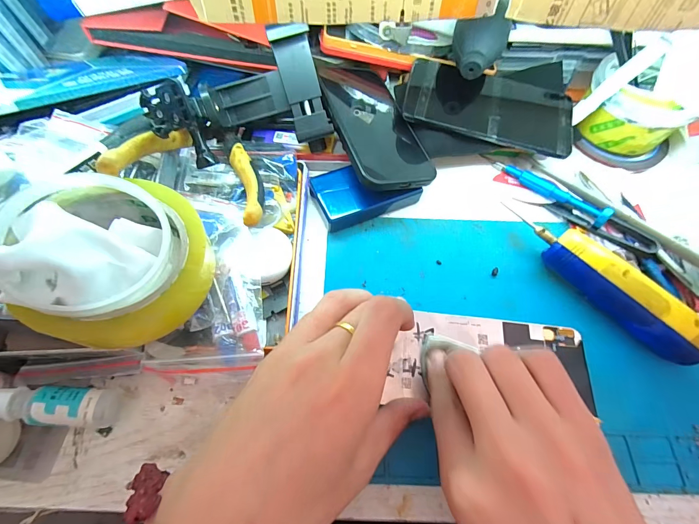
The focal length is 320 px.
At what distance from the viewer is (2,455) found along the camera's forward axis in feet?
0.653

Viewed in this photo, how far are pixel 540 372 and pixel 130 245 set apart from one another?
243 mm

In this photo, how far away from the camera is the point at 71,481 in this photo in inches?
7.77

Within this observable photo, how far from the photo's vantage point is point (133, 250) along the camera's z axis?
193mm

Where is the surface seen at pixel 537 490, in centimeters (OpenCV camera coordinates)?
(7.8, 9.5, 13.7)

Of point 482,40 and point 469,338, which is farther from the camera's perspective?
point 482,40

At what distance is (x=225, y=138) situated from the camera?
289 millimetres

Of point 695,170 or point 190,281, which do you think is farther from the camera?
point 695,170

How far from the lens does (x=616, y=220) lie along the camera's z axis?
28.0cm

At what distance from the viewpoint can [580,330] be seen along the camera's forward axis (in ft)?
0.804

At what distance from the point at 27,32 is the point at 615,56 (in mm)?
549

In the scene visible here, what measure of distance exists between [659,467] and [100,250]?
367mm

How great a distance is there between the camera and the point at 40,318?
0.539 ft

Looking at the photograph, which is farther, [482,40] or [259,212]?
[482,40]

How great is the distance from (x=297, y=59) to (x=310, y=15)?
0.338 ft

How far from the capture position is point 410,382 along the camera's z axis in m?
0.228

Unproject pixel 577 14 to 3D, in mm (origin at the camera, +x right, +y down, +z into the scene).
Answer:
(118, -129, 171)

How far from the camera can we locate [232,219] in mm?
245

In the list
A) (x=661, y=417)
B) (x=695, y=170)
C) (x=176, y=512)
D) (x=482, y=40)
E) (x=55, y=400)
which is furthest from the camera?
(x=695, y=170)

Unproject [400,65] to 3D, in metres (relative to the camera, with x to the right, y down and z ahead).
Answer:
(0.049, -0.190, 0.314)

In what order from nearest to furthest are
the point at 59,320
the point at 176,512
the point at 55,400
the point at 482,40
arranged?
the point at 176,512 < the point at 59,320 < the point at 55,400 < the point at 482,40

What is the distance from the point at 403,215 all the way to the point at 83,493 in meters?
0.296

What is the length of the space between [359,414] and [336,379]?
2.0 cm
